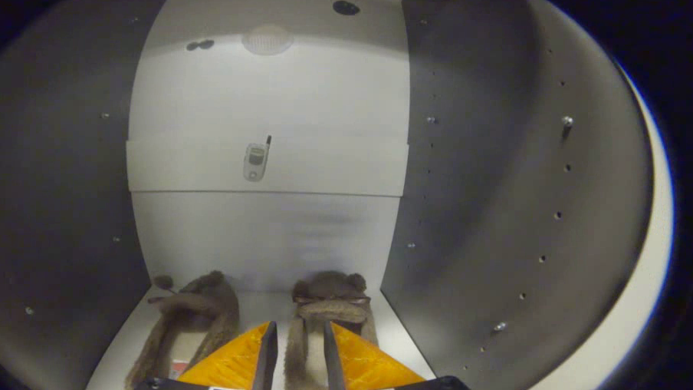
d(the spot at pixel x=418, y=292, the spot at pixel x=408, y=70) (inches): 12.2
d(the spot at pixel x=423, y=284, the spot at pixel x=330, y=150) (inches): 7.7
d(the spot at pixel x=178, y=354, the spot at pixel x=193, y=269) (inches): 6.1
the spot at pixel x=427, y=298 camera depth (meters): 0.231
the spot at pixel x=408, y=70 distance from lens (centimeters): 28.8
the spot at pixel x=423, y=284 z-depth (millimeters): 244
